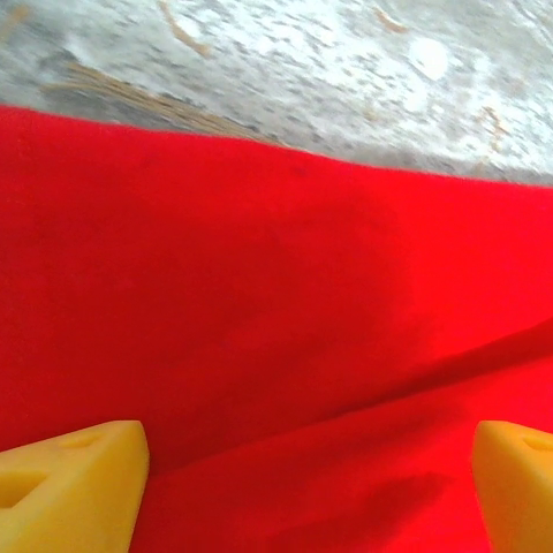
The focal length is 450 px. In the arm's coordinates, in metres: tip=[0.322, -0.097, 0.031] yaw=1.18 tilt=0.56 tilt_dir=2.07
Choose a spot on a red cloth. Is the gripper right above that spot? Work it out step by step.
Red cloth: at (311, 323)
Going straight down, the gripper lands at: (286, 424)
Error right in the picture ≈ 0.005 m
Error up in the picture ≈ 0.024 m
Picture right, in the arm's axes = (cos(yaw), sin(yaw)) = (cos(1.18), sin(1.18)) = (0.381, 0.925)
Picture up, in the arm's axes = (-sin(yaw), cos(yaw)) = (-0.925, 0.381)
Move = error right × picture right + error up × picture up = 0.005 × (0.381, 0.925) + 0.024 × (-0.925, 0.381) = (-0.020, 0.014) m
New position = tip + move = (0.322, -0.097) + (-0.020, 0.014) = (0.302, -0.083) m
Distance to move = √((-0.020)² + 0.014²) = 0.024 m
Lined up (within 0.02 m)? 0.024 ≥ 0.02, so no
